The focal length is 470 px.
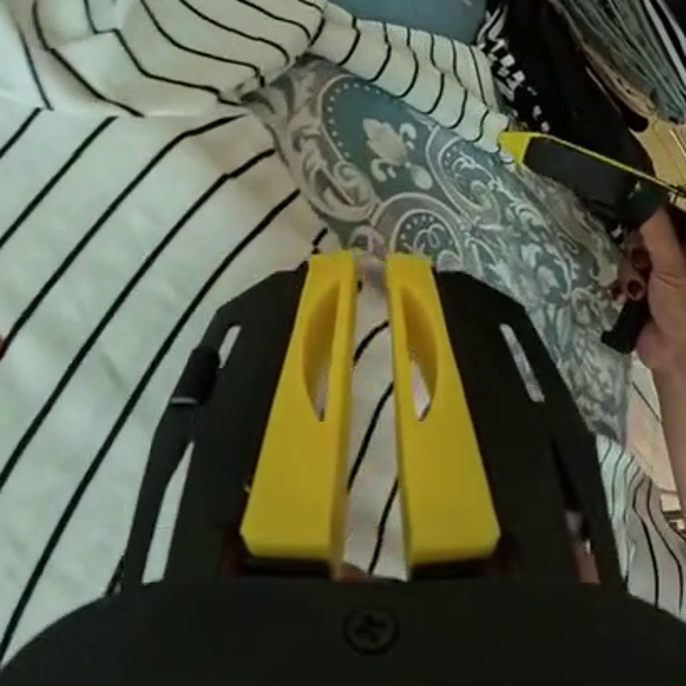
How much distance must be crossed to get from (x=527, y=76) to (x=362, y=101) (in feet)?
1.157

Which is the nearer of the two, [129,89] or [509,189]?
[129,89]

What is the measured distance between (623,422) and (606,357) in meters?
0.098

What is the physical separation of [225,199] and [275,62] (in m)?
0.134

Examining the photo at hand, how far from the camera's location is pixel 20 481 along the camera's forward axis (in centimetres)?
21.3

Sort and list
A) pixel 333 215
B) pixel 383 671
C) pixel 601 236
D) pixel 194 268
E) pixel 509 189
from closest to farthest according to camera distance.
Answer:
pixel 383 671, pixel 194 268, pixel 333 215, pixel 509 189, pixel 601 236

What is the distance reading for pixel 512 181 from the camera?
1.962 feet

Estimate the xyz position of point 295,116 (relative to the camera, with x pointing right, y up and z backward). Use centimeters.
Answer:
(-4.5, 20.3, -39.2)

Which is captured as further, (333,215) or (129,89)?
(333,215)

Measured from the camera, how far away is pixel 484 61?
0.598 m

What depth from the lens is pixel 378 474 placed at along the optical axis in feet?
1.113

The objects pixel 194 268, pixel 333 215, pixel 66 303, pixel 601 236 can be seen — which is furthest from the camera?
pixel 601 236

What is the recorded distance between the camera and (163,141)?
29.2cm

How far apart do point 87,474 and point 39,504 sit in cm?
3.2

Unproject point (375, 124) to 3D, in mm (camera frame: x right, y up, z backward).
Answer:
(33, 227, -455)

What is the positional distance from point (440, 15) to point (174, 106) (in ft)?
1.841

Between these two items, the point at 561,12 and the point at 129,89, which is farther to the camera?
the point at 561,12

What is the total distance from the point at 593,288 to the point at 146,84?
25.33 inches

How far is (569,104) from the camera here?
68.7 cm

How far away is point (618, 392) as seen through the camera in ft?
1.998

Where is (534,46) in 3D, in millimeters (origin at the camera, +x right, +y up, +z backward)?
(317, 486, -636)

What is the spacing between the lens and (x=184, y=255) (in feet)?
0.974

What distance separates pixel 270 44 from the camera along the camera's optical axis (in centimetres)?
33.3
